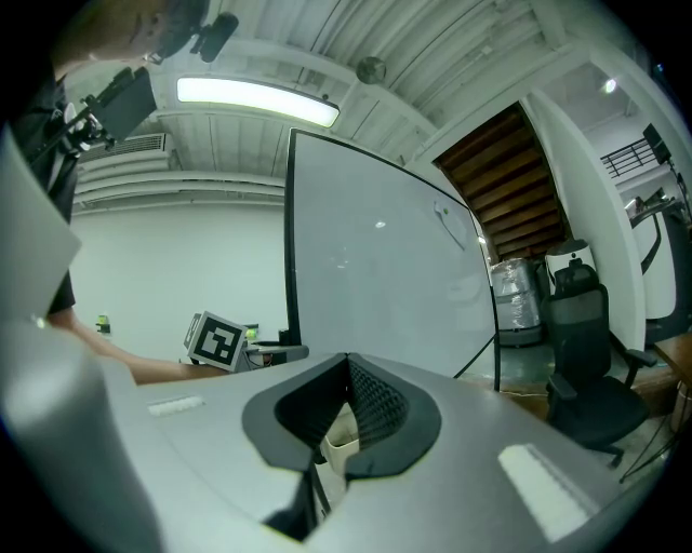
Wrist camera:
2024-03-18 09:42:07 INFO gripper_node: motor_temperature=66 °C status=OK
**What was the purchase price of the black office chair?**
The photograph cannot tell.

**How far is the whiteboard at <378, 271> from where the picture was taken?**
Approx. 43.1 cm

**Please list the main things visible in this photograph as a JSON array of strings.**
["whiteboard", "office chair", "staircase", "ceiling light", "cube with a black-and-white square marker", "person's arm", "gripper jaws"]

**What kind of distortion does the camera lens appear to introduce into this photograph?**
The photograph shows strong fisheye distortion, with curved lines and dark corners.

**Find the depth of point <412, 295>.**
Approx. 47.6 cm

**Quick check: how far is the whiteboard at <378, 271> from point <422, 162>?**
Approx. 186.3 cm

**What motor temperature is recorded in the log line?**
The recorded motor temperature is 66 °C.

